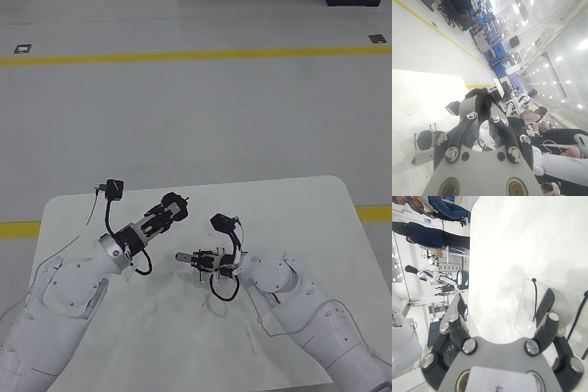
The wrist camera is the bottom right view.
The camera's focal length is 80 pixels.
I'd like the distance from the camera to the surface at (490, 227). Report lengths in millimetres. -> ~261 millimetres.
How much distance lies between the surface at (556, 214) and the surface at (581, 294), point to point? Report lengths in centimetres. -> ~12.0 centimetres.
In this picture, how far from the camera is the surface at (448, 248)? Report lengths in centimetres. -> ~232.0 centimetres.
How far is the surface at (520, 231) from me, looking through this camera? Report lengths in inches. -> ~6.2 inches.
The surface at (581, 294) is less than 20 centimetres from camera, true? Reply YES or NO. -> YES.
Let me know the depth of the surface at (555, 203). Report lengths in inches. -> ~3.9 inches.
